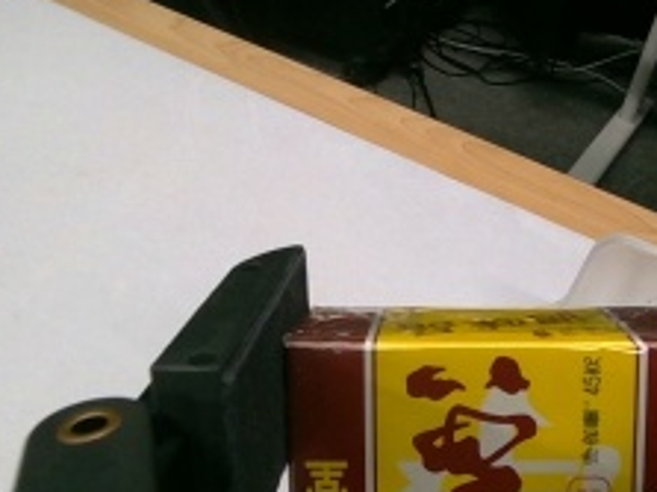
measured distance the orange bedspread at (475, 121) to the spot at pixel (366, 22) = Not in this picture
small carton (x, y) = (505, 458)
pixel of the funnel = Funnel not visible
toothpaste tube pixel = Not in this picture
